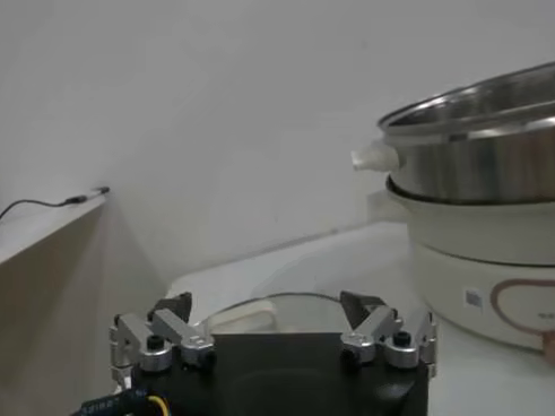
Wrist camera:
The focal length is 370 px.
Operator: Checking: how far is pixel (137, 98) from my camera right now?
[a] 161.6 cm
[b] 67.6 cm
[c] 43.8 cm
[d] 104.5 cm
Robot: [b] 67.6 cm
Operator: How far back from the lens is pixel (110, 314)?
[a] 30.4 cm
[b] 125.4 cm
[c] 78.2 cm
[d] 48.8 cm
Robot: [c] 78.2 cm
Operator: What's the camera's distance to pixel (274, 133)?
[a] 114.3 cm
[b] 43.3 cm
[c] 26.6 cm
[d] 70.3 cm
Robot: [d] 70.3 cm
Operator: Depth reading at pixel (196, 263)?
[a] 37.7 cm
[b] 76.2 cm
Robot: [b] 76.2 cm
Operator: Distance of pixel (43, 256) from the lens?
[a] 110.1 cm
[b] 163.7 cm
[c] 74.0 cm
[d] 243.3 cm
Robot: [c] 74.0 cm
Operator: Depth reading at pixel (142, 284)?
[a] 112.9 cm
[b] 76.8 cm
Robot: [b] 76.8 cm
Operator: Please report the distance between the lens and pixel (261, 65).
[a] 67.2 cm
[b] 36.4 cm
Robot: [a] 67.2 cm
